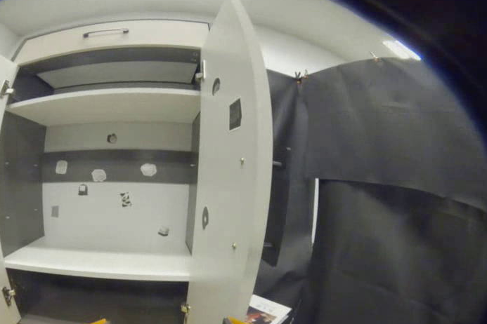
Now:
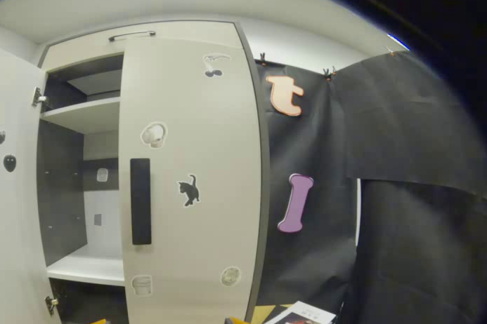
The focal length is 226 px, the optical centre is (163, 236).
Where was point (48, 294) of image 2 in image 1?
[5, 285]
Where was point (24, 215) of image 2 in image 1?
out of view
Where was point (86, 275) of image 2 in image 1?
[46, 266]
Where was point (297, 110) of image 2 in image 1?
hidden
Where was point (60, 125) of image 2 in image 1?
[23, 117]
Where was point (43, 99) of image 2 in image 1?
[10, 91]
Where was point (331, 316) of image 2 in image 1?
[286, 310]
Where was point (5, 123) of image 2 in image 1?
out of view
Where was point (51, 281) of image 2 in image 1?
[8, 271]
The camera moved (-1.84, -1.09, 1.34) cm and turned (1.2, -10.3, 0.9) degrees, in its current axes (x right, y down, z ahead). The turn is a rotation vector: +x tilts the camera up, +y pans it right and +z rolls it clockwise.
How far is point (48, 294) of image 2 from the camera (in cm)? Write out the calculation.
Match in image 1: (5, 285)
Lens distortion: too large to triangulate
Depth ≈ 51.0 cm
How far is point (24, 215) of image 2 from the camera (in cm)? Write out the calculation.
Match in image 1: out of view, so can't triangulate
Depth ≈ 41.9 cm
